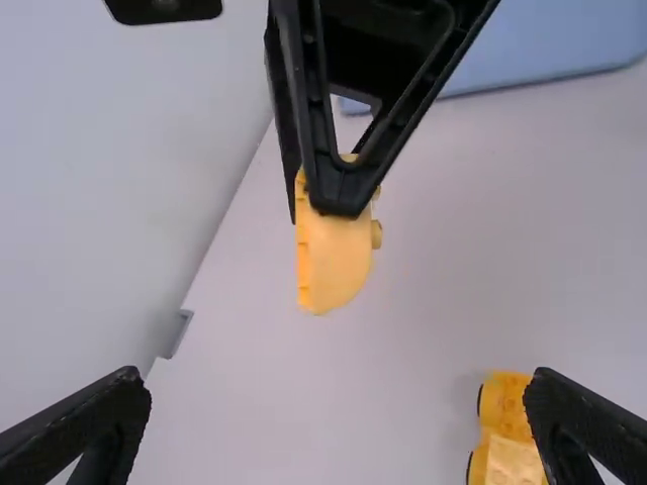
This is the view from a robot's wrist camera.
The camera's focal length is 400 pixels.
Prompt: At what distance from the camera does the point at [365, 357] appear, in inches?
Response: Roughly 14.5 inches

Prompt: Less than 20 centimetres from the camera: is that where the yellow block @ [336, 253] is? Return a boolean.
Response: True

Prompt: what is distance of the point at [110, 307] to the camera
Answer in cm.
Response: Roughly 47.3 centimetres

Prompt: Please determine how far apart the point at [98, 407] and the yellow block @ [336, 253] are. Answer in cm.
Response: Roughly 6.5 centimetres

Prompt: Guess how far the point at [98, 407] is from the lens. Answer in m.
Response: Roughly 0.076 metres

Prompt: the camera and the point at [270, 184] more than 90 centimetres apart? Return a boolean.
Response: False

